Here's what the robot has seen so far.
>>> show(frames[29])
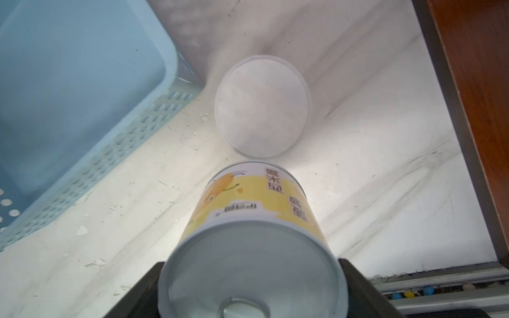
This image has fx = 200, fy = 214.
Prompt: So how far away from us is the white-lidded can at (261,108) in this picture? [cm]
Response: 13.7 centimeters

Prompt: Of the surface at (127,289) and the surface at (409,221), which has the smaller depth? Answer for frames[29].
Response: The surface at (409,221)

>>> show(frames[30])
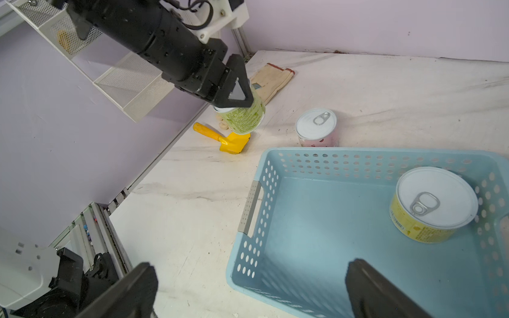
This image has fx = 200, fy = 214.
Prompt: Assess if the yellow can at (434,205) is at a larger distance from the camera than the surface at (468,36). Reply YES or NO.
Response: NO

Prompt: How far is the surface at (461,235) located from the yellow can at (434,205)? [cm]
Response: 7.3 centimeters

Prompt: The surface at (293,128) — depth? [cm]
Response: 48.0 centimeters

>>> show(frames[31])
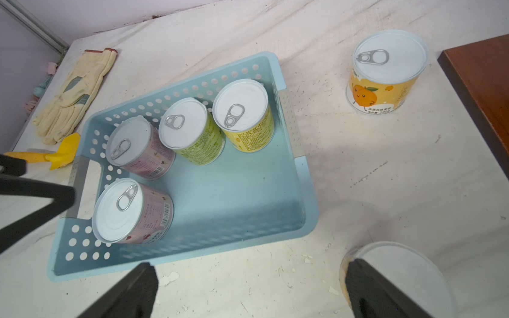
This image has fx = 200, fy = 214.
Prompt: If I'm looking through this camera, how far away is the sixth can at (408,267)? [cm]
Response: 15.2 centimeters

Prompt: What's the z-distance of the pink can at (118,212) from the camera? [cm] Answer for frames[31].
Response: 25.1 centimeters

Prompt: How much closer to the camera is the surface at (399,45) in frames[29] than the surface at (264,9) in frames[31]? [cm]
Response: 23.1 centimeters

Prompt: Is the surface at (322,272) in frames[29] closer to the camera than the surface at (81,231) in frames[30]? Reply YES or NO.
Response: YES

